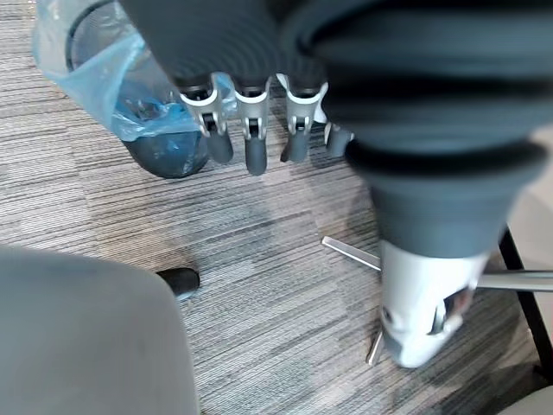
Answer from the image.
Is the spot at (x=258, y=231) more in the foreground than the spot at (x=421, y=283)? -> No.
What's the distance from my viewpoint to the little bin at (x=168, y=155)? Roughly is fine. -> 473 millimeters.
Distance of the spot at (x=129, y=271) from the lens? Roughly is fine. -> 176 millimeters.
